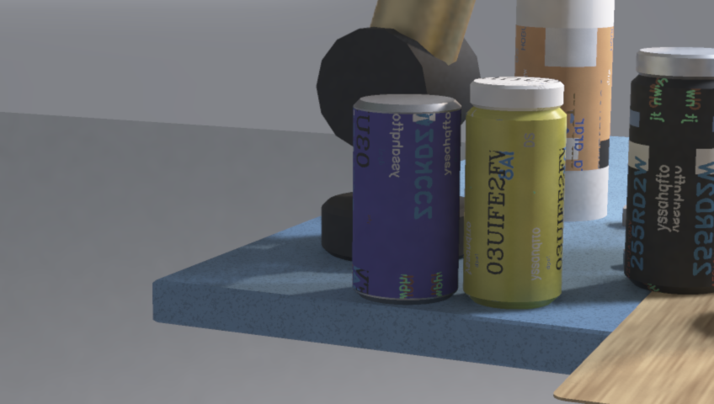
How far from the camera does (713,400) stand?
2.436ft

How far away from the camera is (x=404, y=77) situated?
101.5 centimetres

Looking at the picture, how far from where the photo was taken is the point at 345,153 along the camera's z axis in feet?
18.449

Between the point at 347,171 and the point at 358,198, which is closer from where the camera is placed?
the point at 358,198

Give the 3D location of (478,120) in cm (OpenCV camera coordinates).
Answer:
(7.2, -4.8, 90.7)

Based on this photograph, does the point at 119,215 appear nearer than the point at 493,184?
No

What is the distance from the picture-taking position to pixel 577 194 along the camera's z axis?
1192 mm

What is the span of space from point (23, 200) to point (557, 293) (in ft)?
12.716

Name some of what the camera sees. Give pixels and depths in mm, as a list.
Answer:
- jar [514,192]: 903 mm

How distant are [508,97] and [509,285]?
112 mm

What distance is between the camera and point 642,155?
0.950m

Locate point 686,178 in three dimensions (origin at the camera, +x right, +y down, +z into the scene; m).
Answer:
(0.201, -0.015, 0.936)

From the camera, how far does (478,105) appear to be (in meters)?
0.910

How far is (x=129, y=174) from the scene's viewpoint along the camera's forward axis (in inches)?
201.89

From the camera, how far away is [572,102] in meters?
1.179

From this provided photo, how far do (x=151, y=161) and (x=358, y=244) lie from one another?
4543 millimetres

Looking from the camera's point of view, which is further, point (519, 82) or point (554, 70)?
point (554, 70)

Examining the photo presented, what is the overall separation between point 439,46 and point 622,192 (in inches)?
14.14
